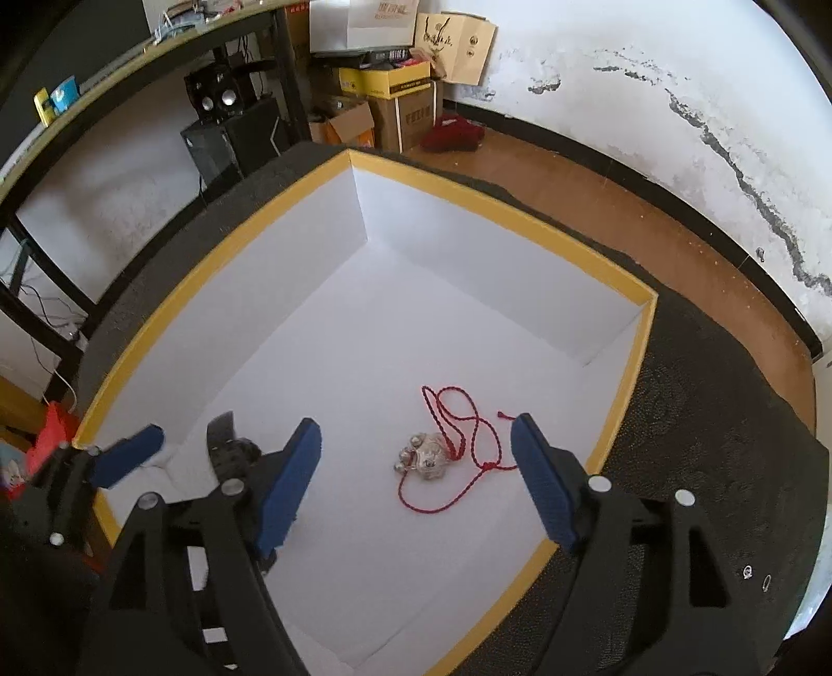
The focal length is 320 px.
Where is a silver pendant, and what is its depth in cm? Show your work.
Location: (426, 456)
Edges: (402, 449), (449, 459)
Apparent size = √((449 − 402)² + (459 − 449)²) = 48 px
True size ≈ 3.4 cm
Distance = focal length × true size ÷ apparent size = 320 × 3.4 ÷ 48 = 22.7 cm
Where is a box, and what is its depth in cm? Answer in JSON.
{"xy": [405, 118], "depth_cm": 103.6}
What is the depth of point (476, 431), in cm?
22.0
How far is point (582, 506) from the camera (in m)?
0.067
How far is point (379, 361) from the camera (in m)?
0.247
